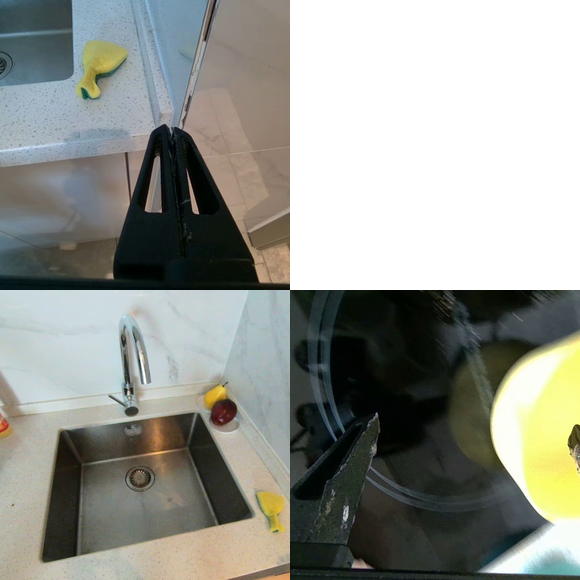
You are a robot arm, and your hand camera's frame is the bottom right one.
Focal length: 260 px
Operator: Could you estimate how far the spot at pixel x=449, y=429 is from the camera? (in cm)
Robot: 16.9
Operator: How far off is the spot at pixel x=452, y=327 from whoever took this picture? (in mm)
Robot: 151
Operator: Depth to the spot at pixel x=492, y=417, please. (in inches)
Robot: 7.1
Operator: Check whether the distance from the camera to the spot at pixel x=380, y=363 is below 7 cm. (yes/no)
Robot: No
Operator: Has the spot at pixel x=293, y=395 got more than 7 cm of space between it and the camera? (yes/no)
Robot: Yes
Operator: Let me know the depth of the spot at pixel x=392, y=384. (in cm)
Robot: 14.9
